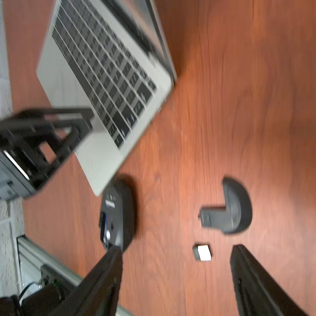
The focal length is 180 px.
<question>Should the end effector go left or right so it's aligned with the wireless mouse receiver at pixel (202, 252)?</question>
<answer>For alignment with the wireless mouse receiver at pixel (202, 252), the direction of travel is right.</answer>
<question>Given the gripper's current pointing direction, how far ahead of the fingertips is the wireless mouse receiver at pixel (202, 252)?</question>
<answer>The fingertips would draw even with the wireless mouse receiver at pixel (202, 252) after a forward move of 71 millimeters.</answer>
